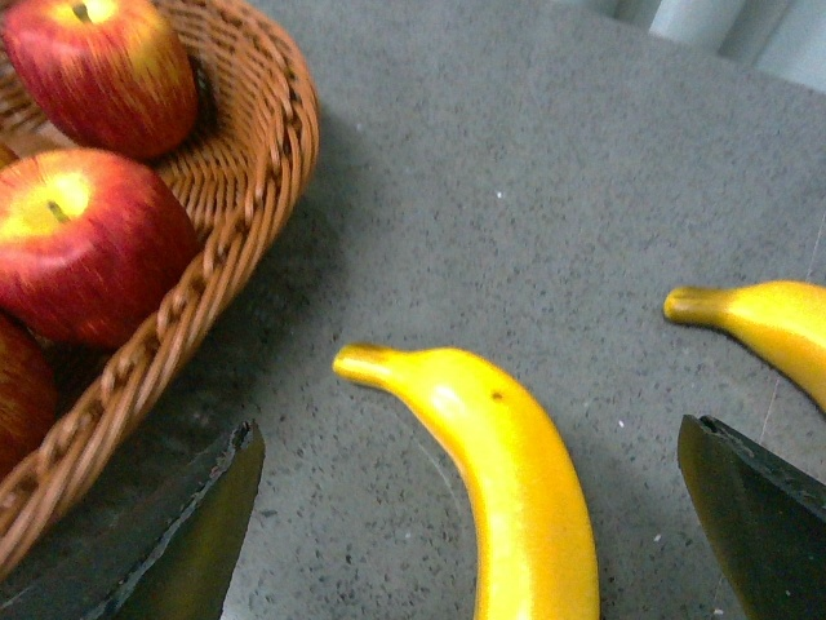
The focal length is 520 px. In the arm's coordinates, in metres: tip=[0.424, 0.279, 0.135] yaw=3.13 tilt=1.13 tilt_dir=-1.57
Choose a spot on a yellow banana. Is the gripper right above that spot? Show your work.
Yellow banana: at (503, 442)
Where the gripper would land: (438, 544)
Gap right in the image ≈ 0.022 m
Gap up in the image ≈ 0.025 m
Image right, in the arm's axes = (cos(yaw), sin(yaw)) = (cos(3.13), sin(3.13)) = (-1.000, 0.012)
Image up, in the arm's axes = (-sin(yaw), cos(yaw)) = (-0.012, -1.000)
Move = gap right * image right + gap up * image up = 0.022 * (-1.000, 0.012) + 0.025 * (-0.012, -1.000) = (-0.022, -0.025) m
New position = tip + move = (0.424, 0.279) + (-0.022, -0.025) = (0.402, 0.254) m
Distance to move = sqrt((-0.022)^2 + (-0.025)^2) = 0.033 m
Lined up (within 0.02 m)? 0.033 >= 0.02, so no
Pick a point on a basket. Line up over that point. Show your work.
Basket: at (239, 173)
Where the gripper would land: (438, 544)
Gap right in the image ≈ -0.101 m
Gap up in the image ≈ 0.172 m
Image right, in the arm's axes = (cos(yaw), sin(yaw)) = (cos(3.13), sin(3.13)) = (-1.000, 0.012)
Image up, in the arm's axes = (-sin(yaw), cos(yaw)) = (-0.012, -1.000)
Move = gap right * image right + gap up * image up = -0.101 * (-1.000, 0.012) + 0.172 * (-0.012, -1.000) = (0.099, -0.173) m
New position = tip + move = (0.424, 0.279) + (0.099, -0.173) = (0.523, 0.106) m
Distance to move = sqrt(0.099^2 + (-0.173)^2) = 0.199 m
Lined up before moving (within 0.02 m)? 0.199 >= 0.02, so no
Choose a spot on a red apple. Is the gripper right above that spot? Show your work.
Red apple: at (27, 380)
Where the gripper would land: (438, 544)
Gap right in the image ≈ -0.136 m
Gap up in the image ≈ 0.037 m
Image right, in the arm's axes = (cos(yaw), sin(yaw)) = (cos(3.13), sin(3.13)) = (-1.000, 0.012)
Image up, in the arm's axes = (-sin(yaw), cos(yaw)) = (-0.012, -1.000)
Move = gap right * image right + gap up * image up = -0.136 * (-1.000, 0.012) + 0.037 * (-0.012, -1.000) = (0.136, -0.039) m
New position = tip + move = (0.424, 0.279) + (0.136, -0.039) = (0.560, 0.240) m
Distance to move = sqrt(0.136^2 + (-0.039)^2) = 0.141 m
Lined up (within 0.02 m)? 0.141 >= 0.02, so no
